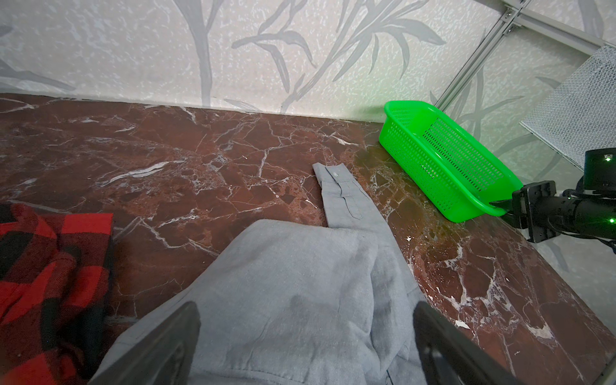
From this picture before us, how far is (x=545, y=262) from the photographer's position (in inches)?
21.83

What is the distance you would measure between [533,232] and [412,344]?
1.044 feet

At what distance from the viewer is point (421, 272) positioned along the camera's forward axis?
16.49 inches

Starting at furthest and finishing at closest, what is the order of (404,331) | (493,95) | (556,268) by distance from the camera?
(493,95), (556,268), (404,331)

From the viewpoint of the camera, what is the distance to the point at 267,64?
1.741ft

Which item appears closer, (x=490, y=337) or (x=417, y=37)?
(x=490, y=337)

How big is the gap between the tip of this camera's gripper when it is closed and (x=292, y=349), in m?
0.15

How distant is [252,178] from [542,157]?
785 mm

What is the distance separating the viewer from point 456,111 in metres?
0.79

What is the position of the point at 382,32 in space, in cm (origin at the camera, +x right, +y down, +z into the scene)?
(19.7, -39.0, 56.4)

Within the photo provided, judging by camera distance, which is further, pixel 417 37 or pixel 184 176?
pixel 417 37

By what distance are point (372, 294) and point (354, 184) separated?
261 mm

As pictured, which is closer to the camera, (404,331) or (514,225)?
(404,331)

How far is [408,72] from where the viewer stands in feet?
2.25

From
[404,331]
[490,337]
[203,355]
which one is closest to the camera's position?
[203,355]

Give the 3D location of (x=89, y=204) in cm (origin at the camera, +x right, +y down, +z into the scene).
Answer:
(-31.6, 1.7, 31.3)

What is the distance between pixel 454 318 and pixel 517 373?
0.376 ft

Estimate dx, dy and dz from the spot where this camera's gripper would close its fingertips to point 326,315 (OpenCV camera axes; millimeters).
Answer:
(22, 79, 149)

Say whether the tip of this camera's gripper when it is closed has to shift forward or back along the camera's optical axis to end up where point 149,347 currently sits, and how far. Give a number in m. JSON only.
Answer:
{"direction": "back", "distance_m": 0.025}

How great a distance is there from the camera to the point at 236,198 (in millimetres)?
393

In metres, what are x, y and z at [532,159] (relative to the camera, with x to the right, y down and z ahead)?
(0.647, -0.086, 0.618)

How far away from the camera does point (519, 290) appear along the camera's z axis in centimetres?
46.8

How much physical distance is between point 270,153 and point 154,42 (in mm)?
301

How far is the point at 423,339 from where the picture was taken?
0.284 feet

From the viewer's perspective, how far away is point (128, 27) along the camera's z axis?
0.40 meters

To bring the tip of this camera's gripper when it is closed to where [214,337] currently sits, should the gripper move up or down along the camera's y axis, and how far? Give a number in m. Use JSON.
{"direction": "down", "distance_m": 0.078}

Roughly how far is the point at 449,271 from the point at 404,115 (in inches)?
16.83
